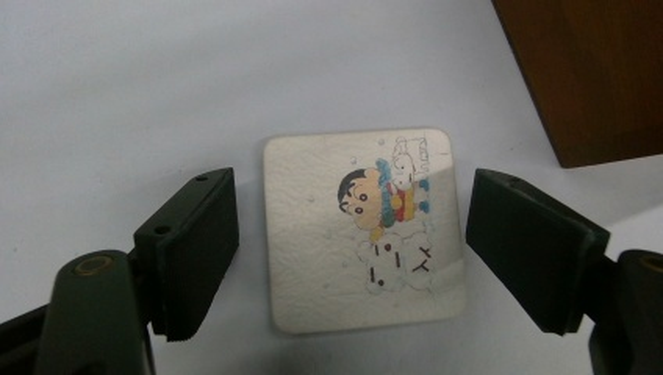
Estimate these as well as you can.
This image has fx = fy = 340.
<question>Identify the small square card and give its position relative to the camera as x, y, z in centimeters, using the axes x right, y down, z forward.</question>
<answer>(0.9, 1.3, 10.1)</answer>
